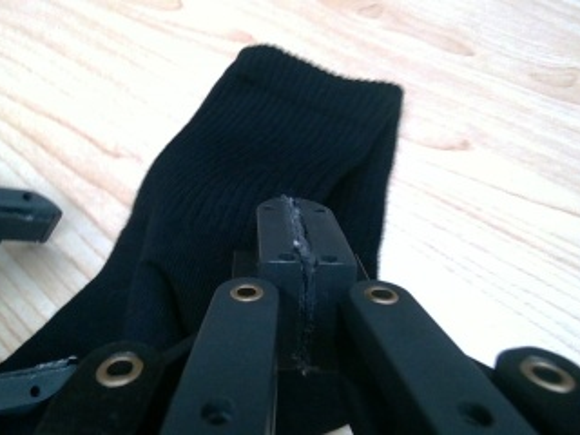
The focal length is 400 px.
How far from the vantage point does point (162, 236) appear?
0.115m

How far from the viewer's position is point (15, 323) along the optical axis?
0.129 m

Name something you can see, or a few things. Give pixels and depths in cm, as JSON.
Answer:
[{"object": "ribbed sock", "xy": [265, 154], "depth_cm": 14.6}]

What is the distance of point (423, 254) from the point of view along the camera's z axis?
0.152 m

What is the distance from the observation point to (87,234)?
0.482 ft

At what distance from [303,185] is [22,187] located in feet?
0.385

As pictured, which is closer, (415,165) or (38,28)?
(415,165)

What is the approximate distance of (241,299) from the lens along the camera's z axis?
2.69 inches

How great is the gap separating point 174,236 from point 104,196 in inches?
2.36

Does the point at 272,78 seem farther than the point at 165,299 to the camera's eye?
Yes

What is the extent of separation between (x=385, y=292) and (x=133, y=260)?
0.080m

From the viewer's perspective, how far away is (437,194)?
16.5 centimetres

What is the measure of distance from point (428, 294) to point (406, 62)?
120 mm

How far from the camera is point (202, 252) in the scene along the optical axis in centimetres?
11.1

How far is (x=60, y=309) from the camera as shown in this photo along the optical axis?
0.133 meters

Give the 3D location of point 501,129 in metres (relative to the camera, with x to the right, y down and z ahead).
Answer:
(0.094, -0.039, 0.184)

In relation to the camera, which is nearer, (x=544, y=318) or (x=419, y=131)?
(x=544, y=318)

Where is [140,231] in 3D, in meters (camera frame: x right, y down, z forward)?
(-0.051, 0.005, 0.131)
